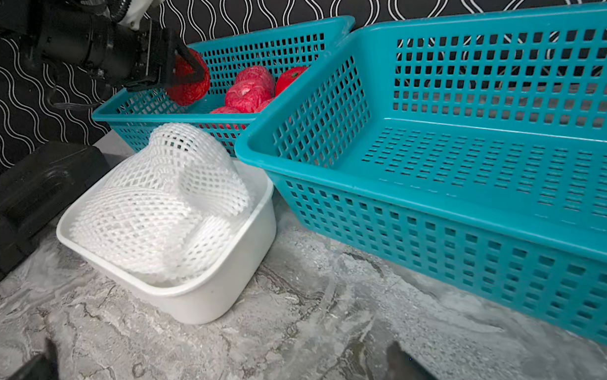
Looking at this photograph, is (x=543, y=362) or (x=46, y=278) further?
(x=46, y=278)

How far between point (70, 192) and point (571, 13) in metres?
0.60

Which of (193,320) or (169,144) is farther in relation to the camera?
(169,144)

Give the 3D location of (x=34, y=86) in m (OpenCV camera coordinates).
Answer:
(-0.548, -0.199, 0.569)

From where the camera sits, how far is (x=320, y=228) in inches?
12.82

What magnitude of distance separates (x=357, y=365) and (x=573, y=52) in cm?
31.5

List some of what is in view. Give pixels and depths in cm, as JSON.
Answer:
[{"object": "black case", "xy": [21, 205], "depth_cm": 39.9}]

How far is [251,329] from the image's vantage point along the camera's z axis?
0.28m

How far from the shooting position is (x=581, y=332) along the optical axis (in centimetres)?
24.4

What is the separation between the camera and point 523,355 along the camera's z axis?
0.817ft

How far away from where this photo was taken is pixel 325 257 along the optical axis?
1.068ft

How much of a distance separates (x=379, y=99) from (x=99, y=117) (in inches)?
15.52

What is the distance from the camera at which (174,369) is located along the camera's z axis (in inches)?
10.21

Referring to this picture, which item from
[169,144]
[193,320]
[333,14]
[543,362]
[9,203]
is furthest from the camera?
[333,14]

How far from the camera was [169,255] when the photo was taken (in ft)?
0.88

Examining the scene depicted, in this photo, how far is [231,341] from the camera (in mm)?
272

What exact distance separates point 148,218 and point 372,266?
0.682ft

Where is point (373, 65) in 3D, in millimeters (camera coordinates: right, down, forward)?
(79, -141, 432)
